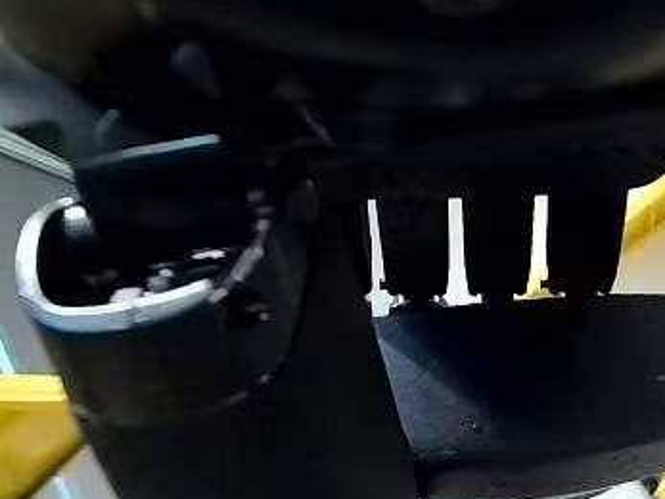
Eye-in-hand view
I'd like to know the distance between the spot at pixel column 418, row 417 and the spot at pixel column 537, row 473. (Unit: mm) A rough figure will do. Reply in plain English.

Somewhere around 24 mm.

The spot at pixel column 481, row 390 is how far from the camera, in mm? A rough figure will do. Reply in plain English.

Approximately 99 mm.

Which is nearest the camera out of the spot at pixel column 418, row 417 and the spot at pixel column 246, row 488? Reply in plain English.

Closer: the spot at pixel column 246, row 488

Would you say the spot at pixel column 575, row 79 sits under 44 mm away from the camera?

No.

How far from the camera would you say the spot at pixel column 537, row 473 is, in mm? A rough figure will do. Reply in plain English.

It's about 93 mm away.

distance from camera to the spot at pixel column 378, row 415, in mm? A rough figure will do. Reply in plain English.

Close to 75 mm.

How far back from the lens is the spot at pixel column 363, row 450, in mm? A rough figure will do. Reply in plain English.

I'd say 73 mm.

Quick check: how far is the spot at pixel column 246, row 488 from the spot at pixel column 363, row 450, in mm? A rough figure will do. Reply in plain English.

roughly 15 mm

